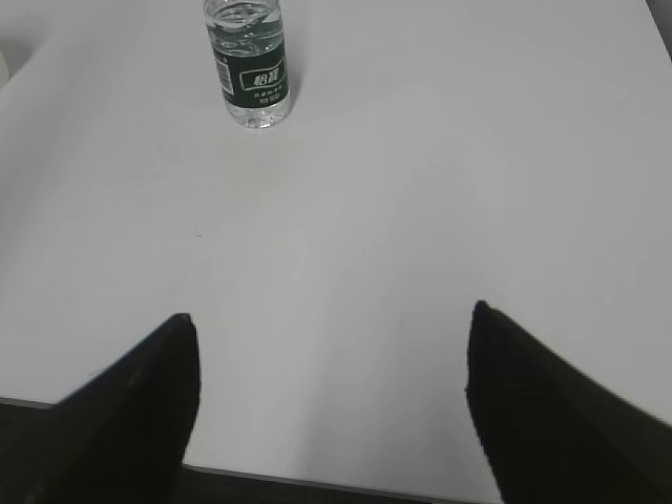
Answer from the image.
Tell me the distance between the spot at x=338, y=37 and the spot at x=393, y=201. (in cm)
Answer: 23.1
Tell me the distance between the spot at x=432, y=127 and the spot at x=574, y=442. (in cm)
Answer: 43.1
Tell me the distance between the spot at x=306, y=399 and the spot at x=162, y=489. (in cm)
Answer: 24.5
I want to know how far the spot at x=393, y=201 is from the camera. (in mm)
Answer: 429
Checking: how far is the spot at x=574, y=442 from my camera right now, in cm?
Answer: 7.3
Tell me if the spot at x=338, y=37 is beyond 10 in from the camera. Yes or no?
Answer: Yes.
